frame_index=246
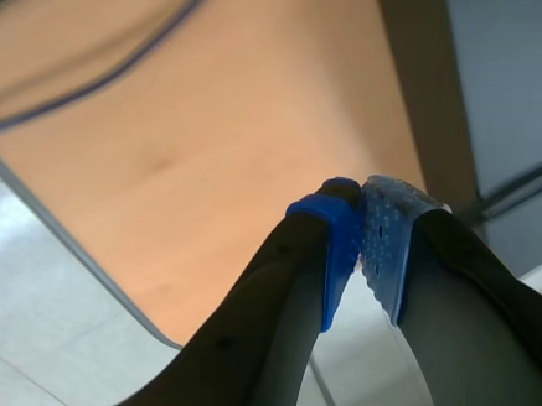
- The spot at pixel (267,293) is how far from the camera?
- 0.080 m
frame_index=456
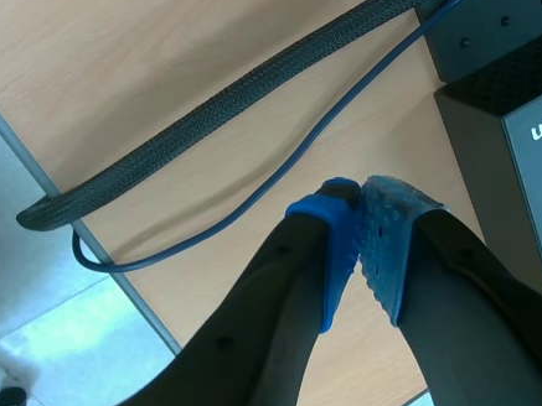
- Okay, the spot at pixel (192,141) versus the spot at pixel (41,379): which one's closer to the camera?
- The spot at pixel (192,141)
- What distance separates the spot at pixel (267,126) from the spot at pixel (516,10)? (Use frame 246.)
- 0.156 m
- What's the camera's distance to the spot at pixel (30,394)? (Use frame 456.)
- 1.172 m
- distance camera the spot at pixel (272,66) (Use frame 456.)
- 0.261 m
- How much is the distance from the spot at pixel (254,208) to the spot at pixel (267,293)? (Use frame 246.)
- 0.257 m
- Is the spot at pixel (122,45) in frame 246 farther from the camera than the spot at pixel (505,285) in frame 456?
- Yes
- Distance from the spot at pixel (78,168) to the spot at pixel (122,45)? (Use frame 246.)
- 0.076 m
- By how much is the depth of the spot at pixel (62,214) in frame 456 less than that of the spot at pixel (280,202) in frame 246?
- 0.054 m
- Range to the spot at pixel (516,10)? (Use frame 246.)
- 0.228 m
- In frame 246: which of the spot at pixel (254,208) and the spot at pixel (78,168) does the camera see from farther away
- The spot at pixel (254,208)
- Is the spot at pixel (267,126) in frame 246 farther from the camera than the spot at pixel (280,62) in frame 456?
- Yes
